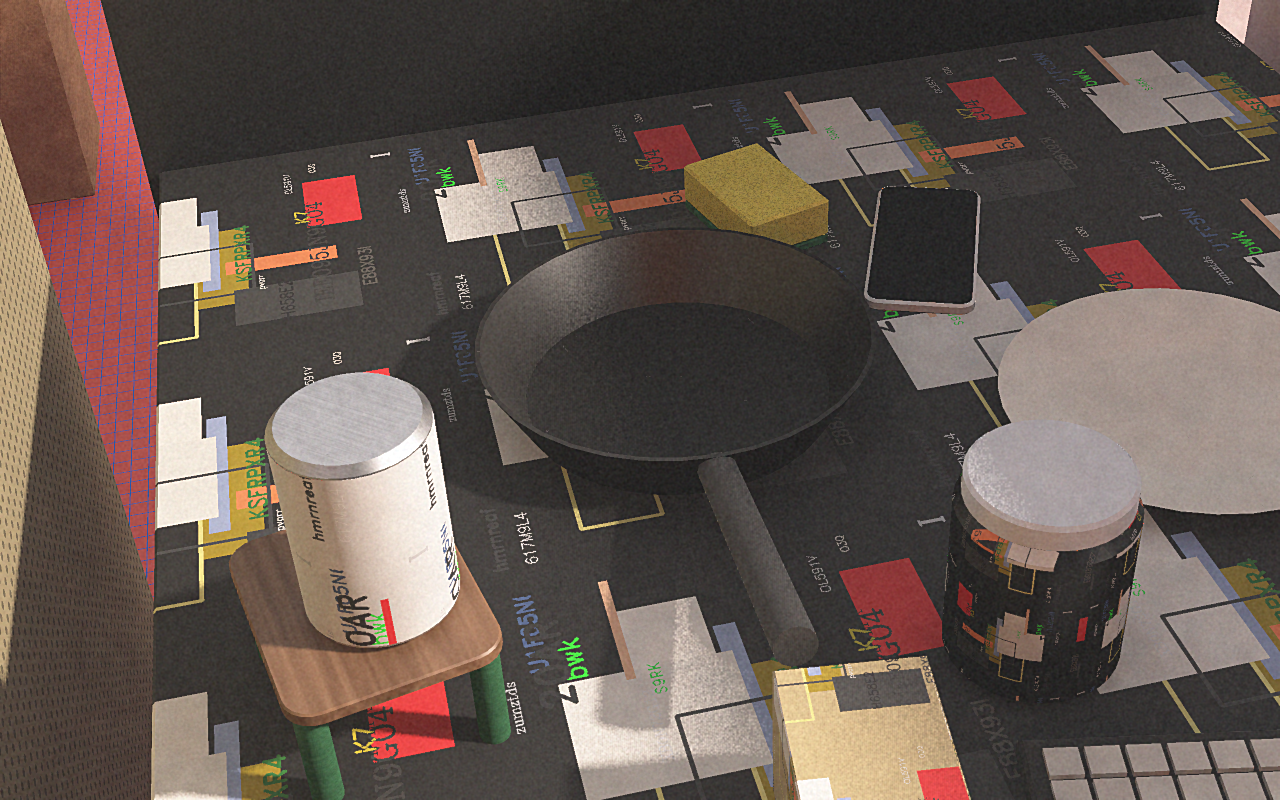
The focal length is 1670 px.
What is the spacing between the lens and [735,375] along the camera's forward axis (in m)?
1.03

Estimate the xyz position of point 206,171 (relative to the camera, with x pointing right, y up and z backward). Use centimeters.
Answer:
(-33.2, 17.5, -128.0)

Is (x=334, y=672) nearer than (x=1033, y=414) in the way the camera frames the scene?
Yes

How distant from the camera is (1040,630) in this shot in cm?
77.7

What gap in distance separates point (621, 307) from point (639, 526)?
20.9 cm

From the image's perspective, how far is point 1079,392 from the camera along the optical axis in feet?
3.28

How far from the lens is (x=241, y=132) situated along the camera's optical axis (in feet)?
4.21

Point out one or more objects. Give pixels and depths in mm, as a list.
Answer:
- jar [1041,560]: 753 mm
- can [365,508]: 718 mm

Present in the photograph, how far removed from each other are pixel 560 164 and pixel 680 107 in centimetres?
12.4

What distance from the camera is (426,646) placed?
0.77 metres

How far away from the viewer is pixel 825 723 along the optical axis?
2.320 feet

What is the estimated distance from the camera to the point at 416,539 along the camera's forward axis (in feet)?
2.43

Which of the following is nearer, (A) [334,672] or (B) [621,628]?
(A) [334,672]

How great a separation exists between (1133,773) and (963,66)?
29.16 inches

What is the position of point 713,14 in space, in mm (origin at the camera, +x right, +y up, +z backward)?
(58, 303, -1311)

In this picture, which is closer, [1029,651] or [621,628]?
[1029,651]

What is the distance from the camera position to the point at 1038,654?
0.79 metres

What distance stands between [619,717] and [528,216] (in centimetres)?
48.3
